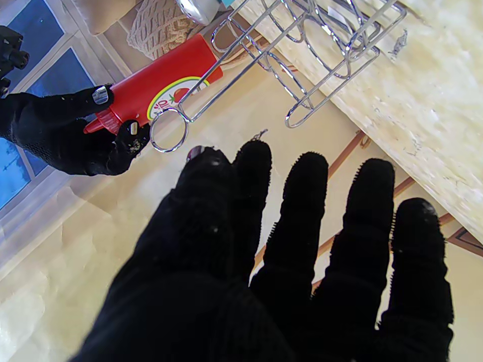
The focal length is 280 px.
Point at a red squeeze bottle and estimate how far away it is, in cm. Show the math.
Pixel: (152, 89)
Endpoints: (84, 132), (213, 53)
Size in the image = √((213 - 84)² + (132 - 53)²) = 151 px
True size ≈ 15.7 cm
Distance from the camera = focal length × true size / size in the image = 280 × 15.7 / 151 = 29.1 cm
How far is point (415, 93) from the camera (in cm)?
22.2
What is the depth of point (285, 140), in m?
0.474
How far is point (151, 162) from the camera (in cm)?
50.7
